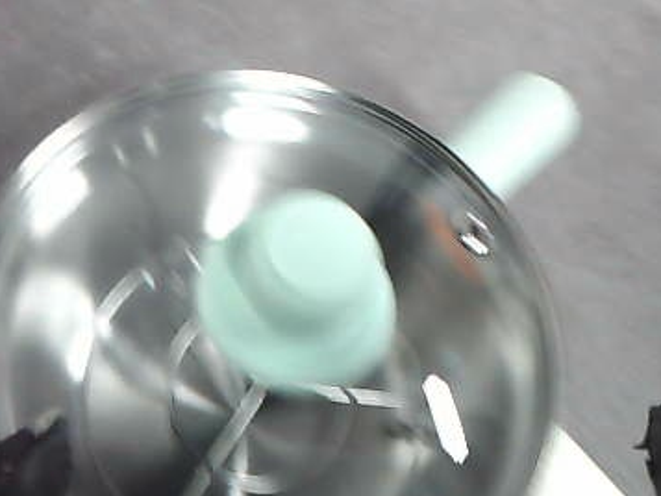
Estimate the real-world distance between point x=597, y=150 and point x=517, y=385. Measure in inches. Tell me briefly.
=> My estimate is 10.6 in.
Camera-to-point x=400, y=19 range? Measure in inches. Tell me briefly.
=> It's 18.9 in away.
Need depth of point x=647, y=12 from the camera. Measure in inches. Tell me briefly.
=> It's about 21.0 in away.
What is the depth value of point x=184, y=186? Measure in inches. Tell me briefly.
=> It's 10.3 in away.
